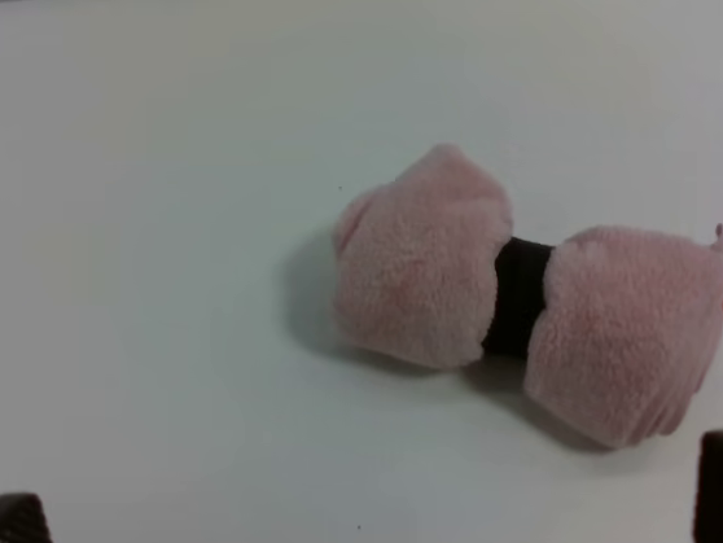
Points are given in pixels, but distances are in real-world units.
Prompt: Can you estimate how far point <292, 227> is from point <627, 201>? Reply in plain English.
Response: Roughly 20.0cm.

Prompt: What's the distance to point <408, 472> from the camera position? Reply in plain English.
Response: I'd say 37.4cm.

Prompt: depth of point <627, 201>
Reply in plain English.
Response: Maybe 46.7cm.

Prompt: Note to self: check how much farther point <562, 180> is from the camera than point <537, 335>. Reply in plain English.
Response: Roughly 15.2cm farther from the camera.

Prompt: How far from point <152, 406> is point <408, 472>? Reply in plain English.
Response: Roughly 13.9cm.

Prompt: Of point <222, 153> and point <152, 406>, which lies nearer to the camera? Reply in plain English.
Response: Point <152, 406>.

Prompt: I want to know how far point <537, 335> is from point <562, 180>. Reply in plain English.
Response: 18.0cm or so.

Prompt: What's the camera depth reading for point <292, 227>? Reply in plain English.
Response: I'd say 48.2cm.

